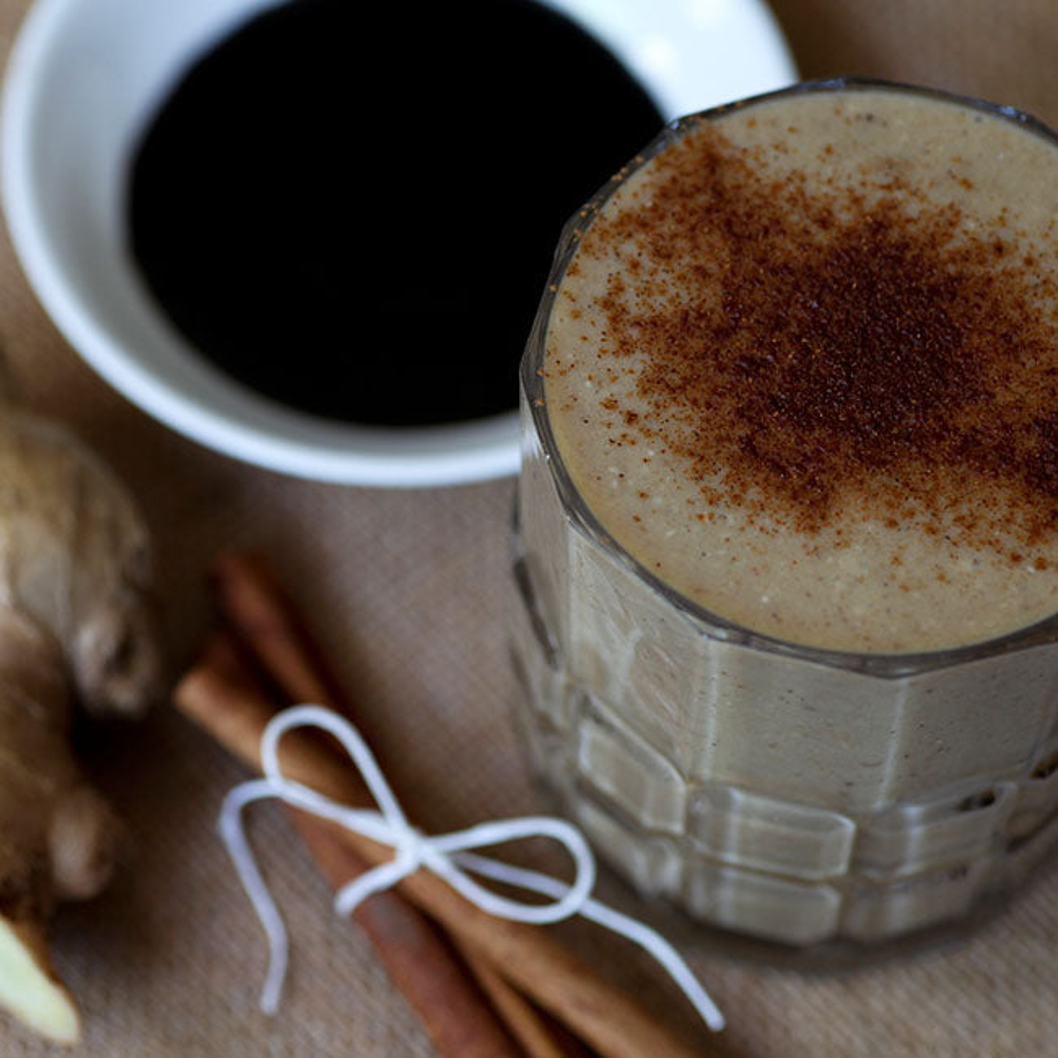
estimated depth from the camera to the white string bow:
0.34 metres.
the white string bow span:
0.07 metres.
